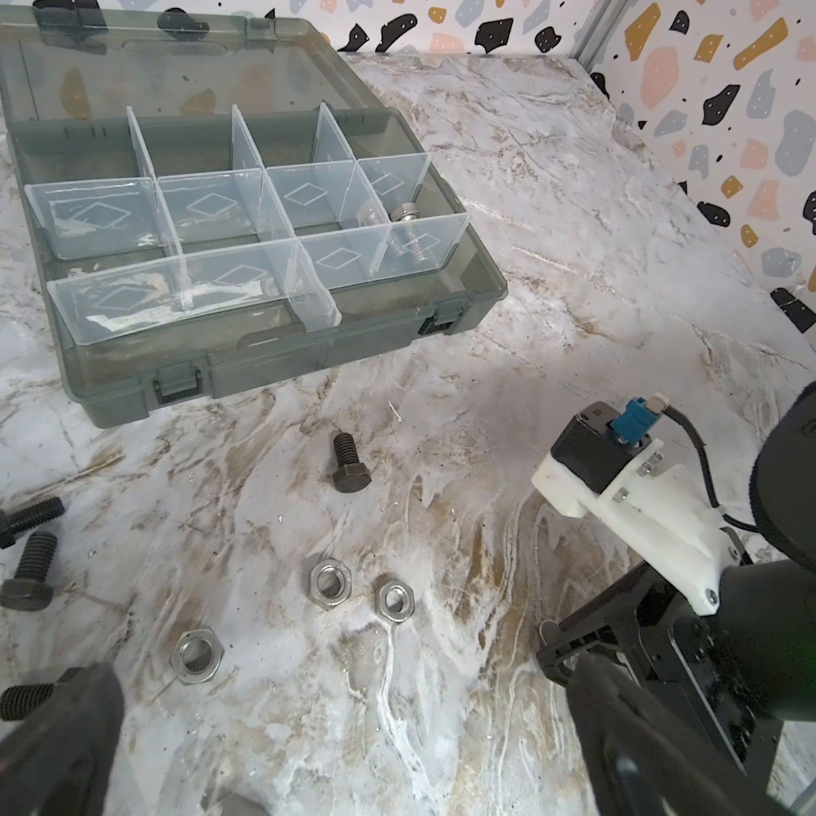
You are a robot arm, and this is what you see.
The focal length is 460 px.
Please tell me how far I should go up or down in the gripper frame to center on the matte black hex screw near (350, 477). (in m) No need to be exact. Down by 0.07 m.
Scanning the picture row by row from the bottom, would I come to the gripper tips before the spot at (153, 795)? No.
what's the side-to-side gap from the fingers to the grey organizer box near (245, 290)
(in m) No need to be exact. Left by 0.07 m.
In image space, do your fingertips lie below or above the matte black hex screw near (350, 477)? Below.
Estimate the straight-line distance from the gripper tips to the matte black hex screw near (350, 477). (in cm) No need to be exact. About 18 cm.
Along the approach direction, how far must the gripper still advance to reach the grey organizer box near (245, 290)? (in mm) About 261 mm.
